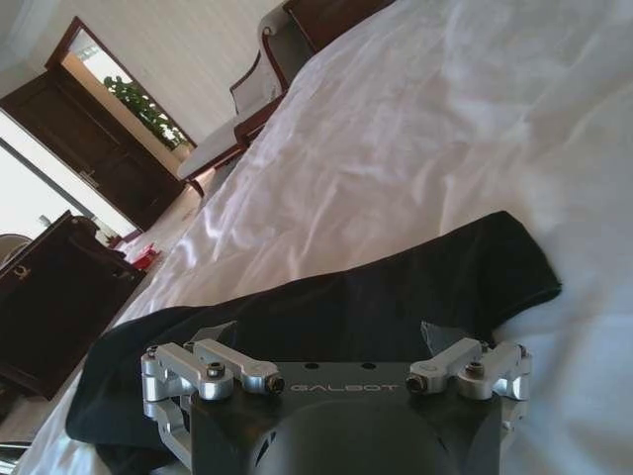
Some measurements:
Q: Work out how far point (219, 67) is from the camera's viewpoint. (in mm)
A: approximately 3911 millimeters
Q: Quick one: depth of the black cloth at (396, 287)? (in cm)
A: approximately 30.6 centimeters
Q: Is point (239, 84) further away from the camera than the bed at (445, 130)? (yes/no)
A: yes
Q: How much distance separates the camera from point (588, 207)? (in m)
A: approximately 0.259 meters
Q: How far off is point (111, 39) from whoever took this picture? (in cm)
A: approximately 402.7 centimeters
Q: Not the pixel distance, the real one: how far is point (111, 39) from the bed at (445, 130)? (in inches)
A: approximately 183.1 inches
